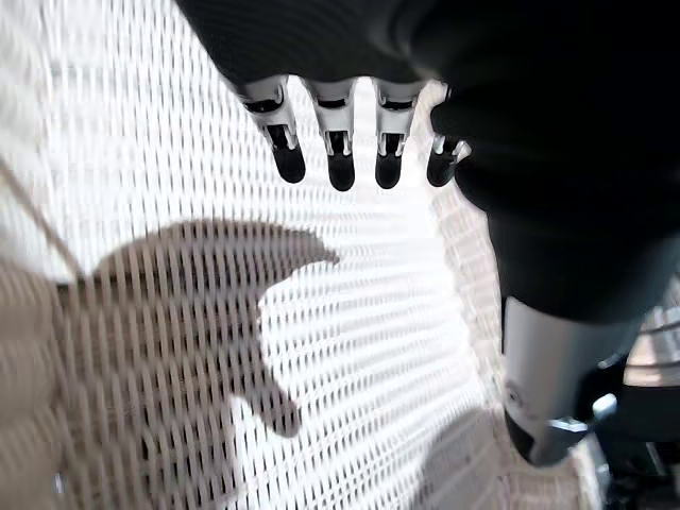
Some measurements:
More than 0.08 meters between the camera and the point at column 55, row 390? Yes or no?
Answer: Yes
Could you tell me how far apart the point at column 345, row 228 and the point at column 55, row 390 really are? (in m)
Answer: Best guess: 0.198 meters.
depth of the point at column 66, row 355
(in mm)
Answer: I'd estimate 151 millimeters.
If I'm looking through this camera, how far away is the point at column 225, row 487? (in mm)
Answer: 174 millimeters or so.
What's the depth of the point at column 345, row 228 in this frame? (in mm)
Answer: It's about 270 millimeters away.
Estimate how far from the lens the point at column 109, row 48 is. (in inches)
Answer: About 7.3 inches from the camera.
